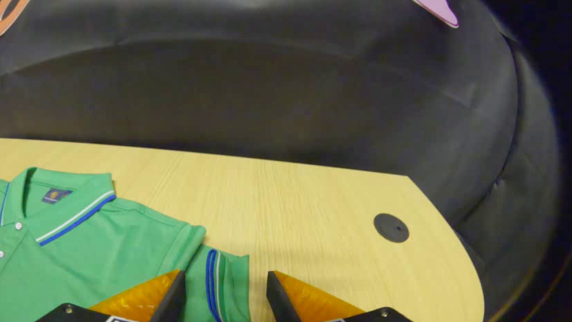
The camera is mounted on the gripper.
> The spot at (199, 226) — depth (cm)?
Approximately 17.7 centimeters
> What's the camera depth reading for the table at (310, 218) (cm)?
Approximately 22.7 centimeters
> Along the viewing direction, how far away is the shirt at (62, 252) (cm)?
Approximately 9.6 centimeters
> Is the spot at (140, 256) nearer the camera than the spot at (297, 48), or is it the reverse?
The spot at (140, 256)
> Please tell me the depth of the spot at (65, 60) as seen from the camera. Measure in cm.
Approximately 17.6 centimeters
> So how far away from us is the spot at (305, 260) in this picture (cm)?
Approximately 17.6 centimeters
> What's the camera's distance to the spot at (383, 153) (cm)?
Approximately 38.0 centimeters
